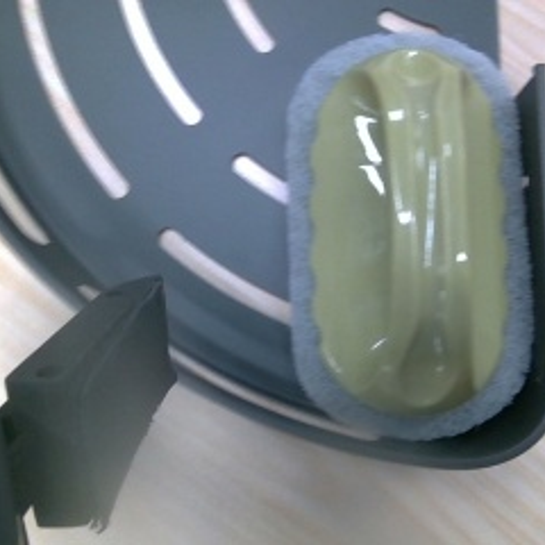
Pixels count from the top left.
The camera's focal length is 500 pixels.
Input: In the real world, how long is the scrubber (mm)? Reply in plain English.
Output: My estimate is 136 millimetres.
Input: farther from camera: the tray or the scrubber? Reply in plain English.
Output: The tray is more distant.
Input: open gripper how much for the scrubber (mm)? Reply in plain English.
Output: Just about 78 millimetres.
